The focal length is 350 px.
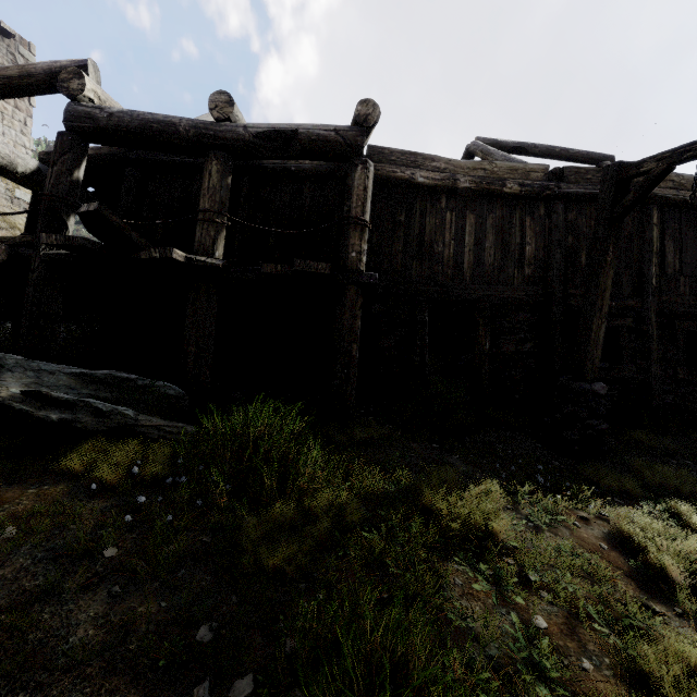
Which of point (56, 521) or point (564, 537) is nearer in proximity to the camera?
point (56, 521)

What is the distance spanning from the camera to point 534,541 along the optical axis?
11.1 feet

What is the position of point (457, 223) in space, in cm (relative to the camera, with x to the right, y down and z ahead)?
(252, -287, 802)

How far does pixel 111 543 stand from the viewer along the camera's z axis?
262cm

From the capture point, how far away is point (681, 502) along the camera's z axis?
14.5 feet

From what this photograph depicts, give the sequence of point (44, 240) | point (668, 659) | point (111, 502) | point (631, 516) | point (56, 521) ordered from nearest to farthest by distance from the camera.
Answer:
point (668, 659) → point (56, 521) → point (111, 502) → point (631, 516) → point (44, 240)

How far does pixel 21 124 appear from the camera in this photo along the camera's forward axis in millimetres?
12953

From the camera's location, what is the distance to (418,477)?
4156 mm

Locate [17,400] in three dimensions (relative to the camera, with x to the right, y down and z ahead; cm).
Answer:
(-359, 56, 378)

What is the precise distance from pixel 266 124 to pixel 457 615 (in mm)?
6478

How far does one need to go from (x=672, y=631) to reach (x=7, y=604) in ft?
14.9

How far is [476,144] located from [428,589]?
13.7 metres

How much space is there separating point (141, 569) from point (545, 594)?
3.04 m

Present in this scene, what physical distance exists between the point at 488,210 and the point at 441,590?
25.7 ft

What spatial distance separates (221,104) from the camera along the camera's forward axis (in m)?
5.41

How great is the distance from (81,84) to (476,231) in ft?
25.0

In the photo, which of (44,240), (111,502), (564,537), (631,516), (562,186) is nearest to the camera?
(111,502)

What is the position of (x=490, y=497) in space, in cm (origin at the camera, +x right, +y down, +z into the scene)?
(157, 164, 385)

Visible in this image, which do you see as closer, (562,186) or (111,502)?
(111,502)

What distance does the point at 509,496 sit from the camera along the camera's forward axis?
423 cm

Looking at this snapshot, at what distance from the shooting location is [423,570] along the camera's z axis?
2699mm

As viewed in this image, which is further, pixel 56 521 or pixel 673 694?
pixel 56 521

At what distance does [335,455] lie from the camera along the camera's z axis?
14.0 ft
